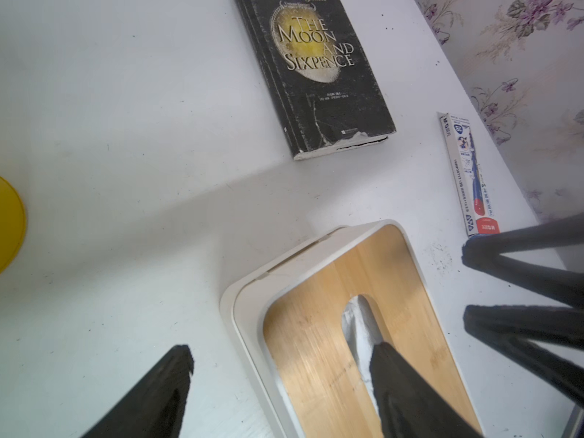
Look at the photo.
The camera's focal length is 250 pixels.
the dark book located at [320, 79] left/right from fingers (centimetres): right 5
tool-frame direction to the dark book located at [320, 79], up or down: up
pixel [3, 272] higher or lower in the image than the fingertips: higher
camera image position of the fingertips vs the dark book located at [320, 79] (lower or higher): lower
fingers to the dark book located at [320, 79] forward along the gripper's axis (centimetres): 27
